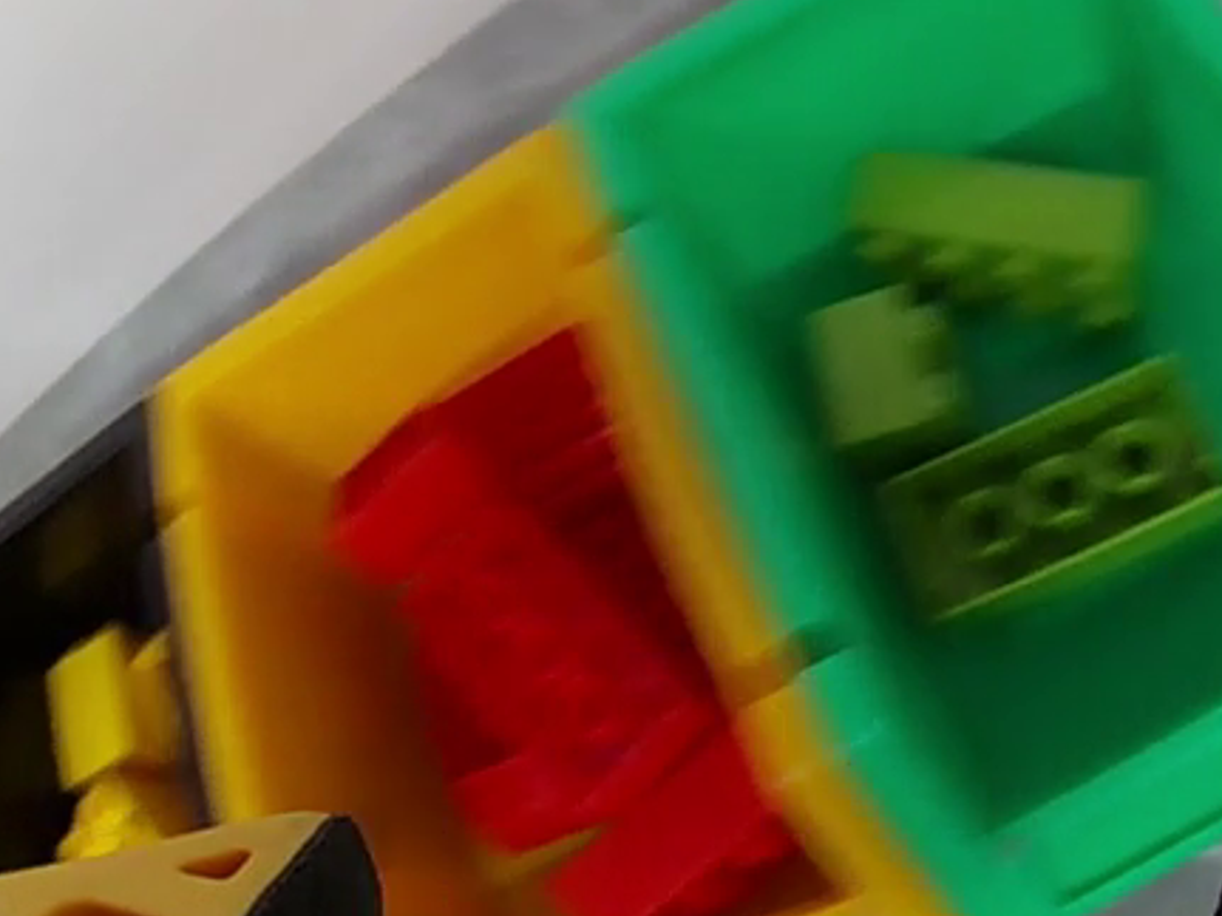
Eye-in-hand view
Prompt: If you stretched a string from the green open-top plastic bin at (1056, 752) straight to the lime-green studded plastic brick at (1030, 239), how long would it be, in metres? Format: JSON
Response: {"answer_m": 0.106}

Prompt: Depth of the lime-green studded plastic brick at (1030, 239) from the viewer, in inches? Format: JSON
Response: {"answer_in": 9.6}

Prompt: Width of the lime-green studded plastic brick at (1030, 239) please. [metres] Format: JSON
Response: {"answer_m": 0.030}

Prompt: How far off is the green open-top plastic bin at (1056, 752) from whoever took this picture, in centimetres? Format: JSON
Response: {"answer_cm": 22.8}

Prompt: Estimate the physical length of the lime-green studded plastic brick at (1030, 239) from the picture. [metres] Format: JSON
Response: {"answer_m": 0.061}

